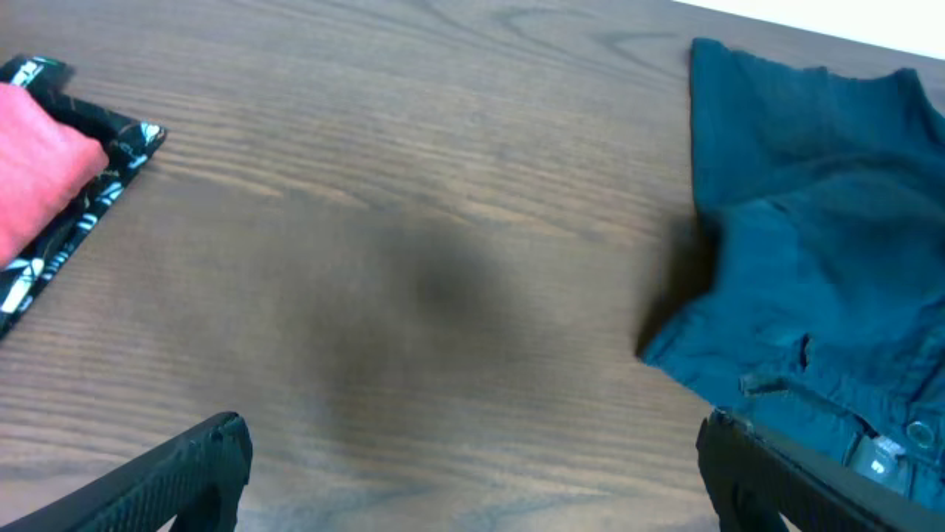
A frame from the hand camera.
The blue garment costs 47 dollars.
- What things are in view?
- Blue garment, pink cloth, black patterned fabric, wooden surface, gripper fingers
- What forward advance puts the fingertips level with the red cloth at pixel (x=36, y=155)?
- Approximately 18.1 centimetres.
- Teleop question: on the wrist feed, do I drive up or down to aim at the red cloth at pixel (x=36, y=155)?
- Up.
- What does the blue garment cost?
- 47 dollars
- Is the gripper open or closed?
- Open
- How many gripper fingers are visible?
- There are two gripper fingers visible.
